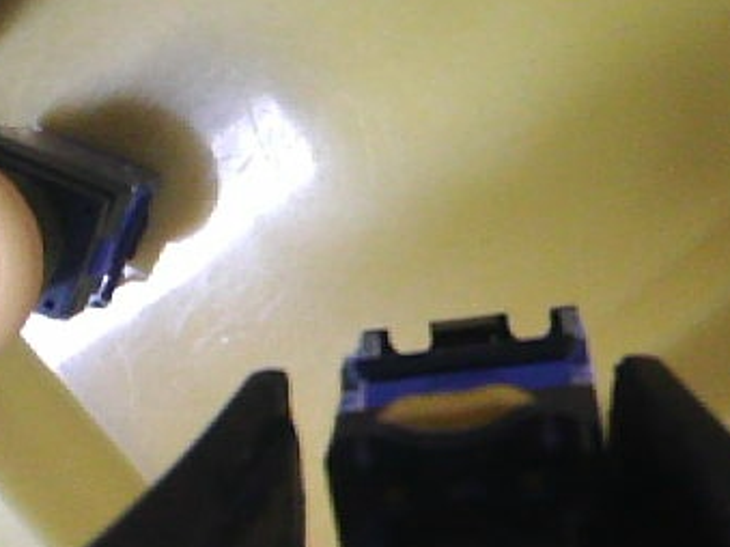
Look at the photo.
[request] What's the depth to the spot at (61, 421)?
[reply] 10.3 in
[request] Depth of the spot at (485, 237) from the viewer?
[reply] 10.0 in
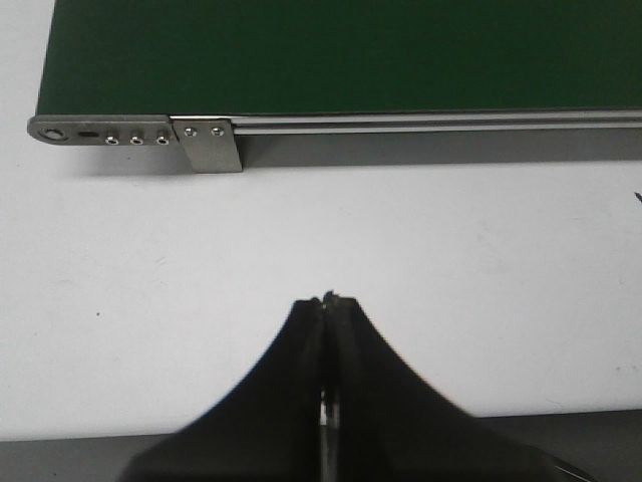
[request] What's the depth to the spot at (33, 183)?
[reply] 13.4 in
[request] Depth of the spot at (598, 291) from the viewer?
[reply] 13.0 in
